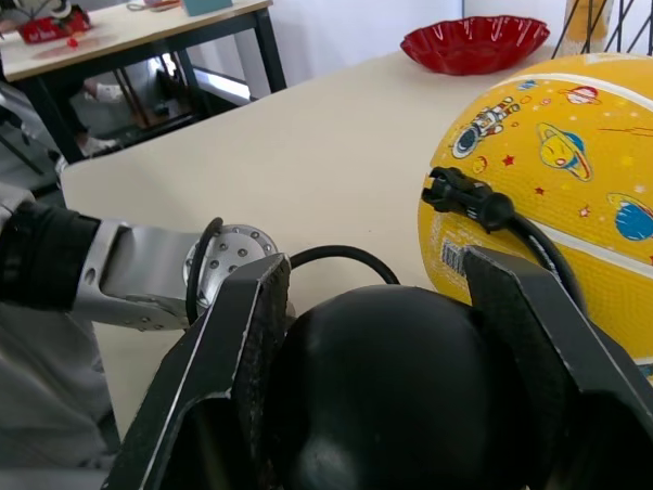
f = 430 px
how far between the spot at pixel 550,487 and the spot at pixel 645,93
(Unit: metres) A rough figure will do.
0.17 metres
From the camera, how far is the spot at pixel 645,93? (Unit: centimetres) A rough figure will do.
16 centimetres
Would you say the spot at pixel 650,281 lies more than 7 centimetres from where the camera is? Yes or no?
yes
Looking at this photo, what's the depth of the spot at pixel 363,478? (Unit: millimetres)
61 millimetres
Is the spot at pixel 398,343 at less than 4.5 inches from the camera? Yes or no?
yes
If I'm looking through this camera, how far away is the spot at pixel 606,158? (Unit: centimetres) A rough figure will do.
16 centimetres
